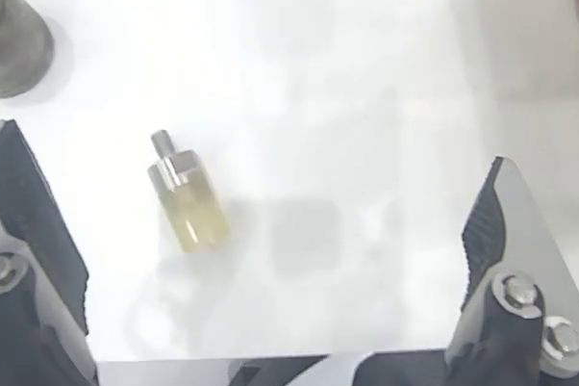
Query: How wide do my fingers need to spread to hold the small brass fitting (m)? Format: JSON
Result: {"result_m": 0.025}
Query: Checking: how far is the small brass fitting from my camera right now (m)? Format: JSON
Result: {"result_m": 0.217}
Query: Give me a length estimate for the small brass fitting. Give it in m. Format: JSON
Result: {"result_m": 0.062}
